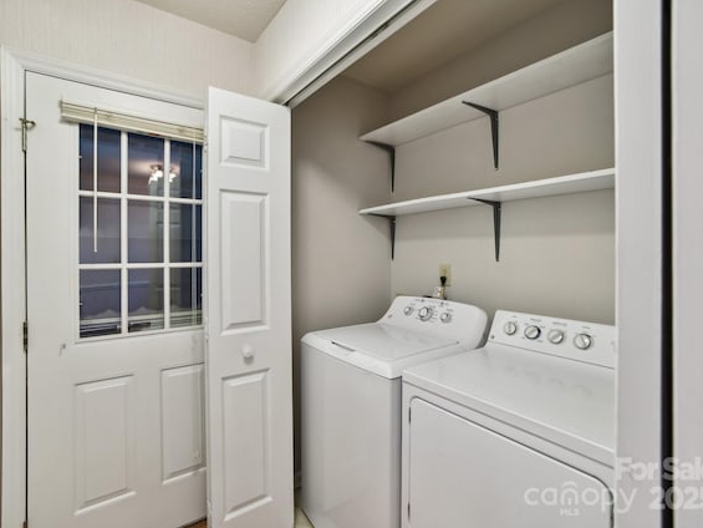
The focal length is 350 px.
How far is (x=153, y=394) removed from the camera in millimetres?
1645

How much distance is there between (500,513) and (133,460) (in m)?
1.58

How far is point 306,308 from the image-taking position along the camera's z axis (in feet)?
6.80

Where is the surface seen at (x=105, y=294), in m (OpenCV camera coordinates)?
(-1.11, 0.14, 1.55)

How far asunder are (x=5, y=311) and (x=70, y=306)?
0.20m

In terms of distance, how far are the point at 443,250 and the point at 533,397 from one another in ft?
3.81

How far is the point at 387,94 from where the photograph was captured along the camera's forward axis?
97.2 inches

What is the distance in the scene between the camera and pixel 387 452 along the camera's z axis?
1.29 metres

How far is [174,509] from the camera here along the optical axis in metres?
1.70

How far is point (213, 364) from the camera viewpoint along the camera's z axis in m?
1.52

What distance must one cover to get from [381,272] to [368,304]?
0.24 metres

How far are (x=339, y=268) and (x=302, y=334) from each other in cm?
47

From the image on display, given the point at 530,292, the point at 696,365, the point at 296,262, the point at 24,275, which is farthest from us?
the point at 296,262

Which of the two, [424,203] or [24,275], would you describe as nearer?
[24,275]

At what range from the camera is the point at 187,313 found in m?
1.75

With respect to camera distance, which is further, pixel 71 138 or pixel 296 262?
pixel 296 262

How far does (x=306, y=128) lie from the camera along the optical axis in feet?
6.84

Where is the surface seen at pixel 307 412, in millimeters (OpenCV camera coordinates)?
(-230, 778, 1811)

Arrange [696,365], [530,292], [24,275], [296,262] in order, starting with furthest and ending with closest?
[296,262] > [530,292] > [24,275] > [696,365]

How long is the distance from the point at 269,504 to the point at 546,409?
139 cm

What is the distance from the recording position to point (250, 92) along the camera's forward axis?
1873 millimetres

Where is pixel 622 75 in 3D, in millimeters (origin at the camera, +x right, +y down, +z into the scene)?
(360, -250, 467)
